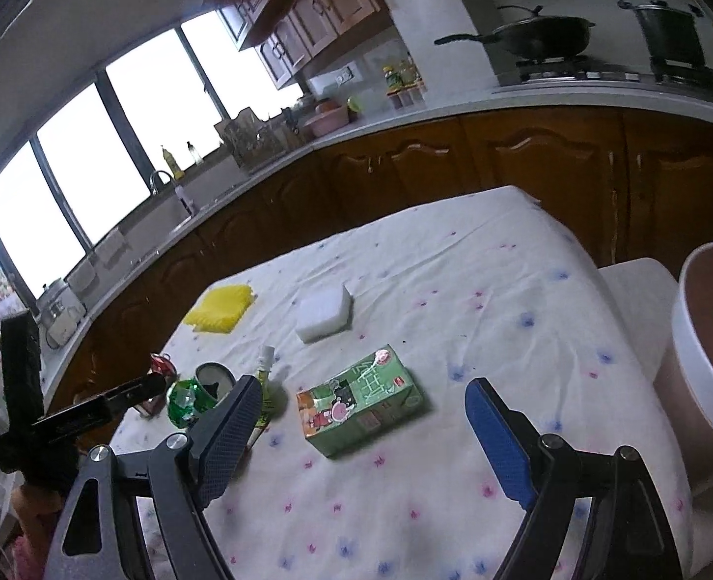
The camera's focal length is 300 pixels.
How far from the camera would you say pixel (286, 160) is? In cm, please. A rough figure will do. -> 139 cm.
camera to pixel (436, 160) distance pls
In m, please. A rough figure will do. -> 0.89 m.
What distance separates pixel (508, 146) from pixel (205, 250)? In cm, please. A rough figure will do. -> 127 cm.
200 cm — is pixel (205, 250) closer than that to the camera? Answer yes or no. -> Yes.
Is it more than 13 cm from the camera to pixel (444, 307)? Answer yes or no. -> Yes.
